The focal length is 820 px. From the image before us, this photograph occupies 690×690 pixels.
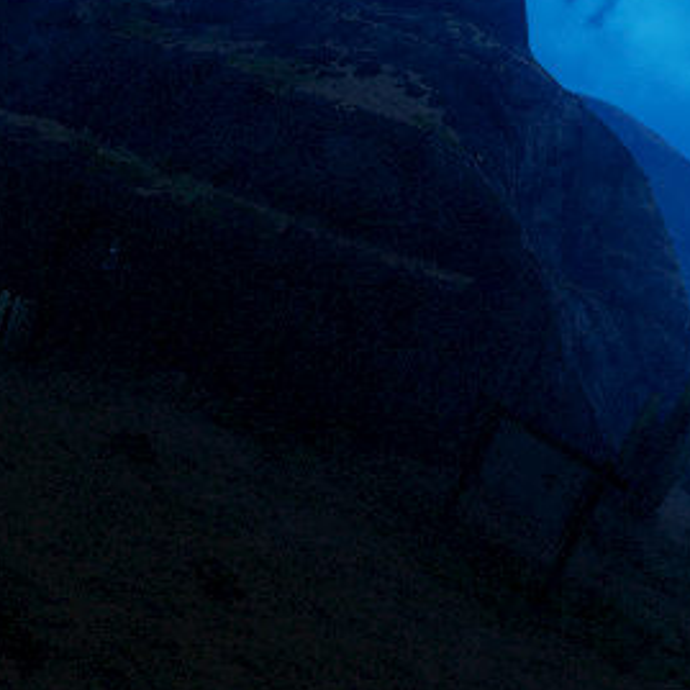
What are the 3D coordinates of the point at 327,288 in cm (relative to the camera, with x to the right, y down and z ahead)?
(-44, -107, 1700)

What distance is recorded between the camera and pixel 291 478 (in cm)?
1321

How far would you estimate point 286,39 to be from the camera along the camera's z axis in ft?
91.6

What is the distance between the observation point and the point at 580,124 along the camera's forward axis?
37.6 metres

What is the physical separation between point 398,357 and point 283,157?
19.3ft

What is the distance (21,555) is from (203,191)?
1142 centimetres

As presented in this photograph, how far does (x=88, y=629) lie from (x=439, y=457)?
39.0 ft

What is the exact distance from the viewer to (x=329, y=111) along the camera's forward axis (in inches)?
836

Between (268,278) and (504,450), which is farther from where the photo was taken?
(268,278)

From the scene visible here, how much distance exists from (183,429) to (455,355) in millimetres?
7817

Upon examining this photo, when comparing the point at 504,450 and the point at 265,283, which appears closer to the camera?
the point at 504,450

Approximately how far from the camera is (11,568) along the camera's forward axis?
276 inches

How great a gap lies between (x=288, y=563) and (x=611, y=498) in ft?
44.0

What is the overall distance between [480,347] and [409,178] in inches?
187

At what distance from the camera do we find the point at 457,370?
739 inches

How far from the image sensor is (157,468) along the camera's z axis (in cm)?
1115

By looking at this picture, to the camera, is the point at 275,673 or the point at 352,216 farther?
the point at 352,216

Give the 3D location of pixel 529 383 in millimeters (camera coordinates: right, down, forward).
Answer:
(4169, 999, 19825)

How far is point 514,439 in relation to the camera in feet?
44.2

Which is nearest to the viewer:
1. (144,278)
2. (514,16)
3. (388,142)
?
(144,278)

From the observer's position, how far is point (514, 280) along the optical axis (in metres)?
20.4

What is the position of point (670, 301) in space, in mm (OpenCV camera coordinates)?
(13931, -1636, 38587)

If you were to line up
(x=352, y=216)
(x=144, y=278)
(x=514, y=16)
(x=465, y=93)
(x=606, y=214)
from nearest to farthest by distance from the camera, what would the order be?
(x=144, y=278) < (x=352, y=216) < (x=465, y=93) < (x=606, y=214) < (x=514, y=16)
